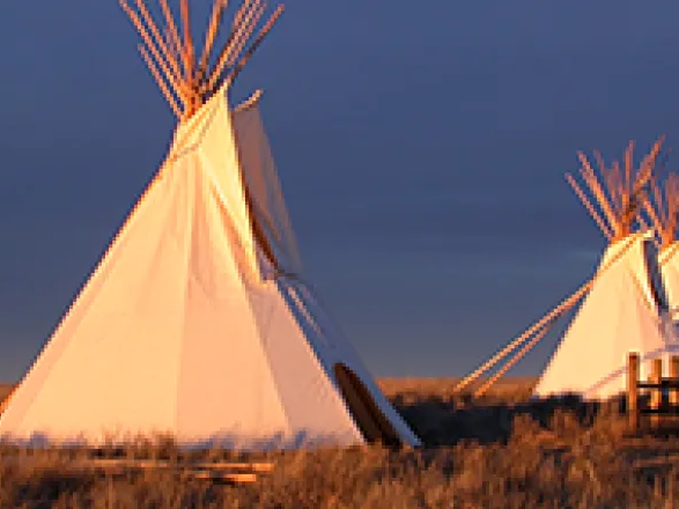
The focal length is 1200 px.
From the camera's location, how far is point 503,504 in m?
8.16

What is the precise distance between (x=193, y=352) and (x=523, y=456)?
3.52 metres

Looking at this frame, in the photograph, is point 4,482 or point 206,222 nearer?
point 4,482

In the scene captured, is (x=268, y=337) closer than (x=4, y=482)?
No

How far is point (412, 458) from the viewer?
10003mm

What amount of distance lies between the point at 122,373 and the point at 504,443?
13.7ft

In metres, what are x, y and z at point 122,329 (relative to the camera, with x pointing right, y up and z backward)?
(-2.21, -0.76, -12.22)

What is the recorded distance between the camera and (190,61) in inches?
523

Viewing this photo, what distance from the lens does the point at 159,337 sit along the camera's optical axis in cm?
1202

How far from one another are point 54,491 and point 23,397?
13.3ft

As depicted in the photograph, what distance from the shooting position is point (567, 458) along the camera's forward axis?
419 inches

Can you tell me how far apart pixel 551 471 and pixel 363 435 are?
2745mm

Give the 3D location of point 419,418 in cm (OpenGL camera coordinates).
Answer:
(102, -209, -1535)

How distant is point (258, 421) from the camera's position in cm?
1138

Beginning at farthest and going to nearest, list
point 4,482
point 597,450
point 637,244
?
1. point 637,244
2. point 597,450
3. point 4,482

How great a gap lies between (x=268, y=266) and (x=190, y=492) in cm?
441

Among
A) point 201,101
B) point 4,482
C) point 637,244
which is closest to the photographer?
point 4,482

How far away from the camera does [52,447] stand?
11171 mm

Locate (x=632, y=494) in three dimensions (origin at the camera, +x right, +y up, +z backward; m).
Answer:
(2.12, -1.74, -8.70)

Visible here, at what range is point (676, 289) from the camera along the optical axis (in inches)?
971

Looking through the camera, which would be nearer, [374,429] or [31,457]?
[31,457]

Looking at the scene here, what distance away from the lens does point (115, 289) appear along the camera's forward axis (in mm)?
12613

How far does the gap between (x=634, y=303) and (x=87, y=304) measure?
11541 mm
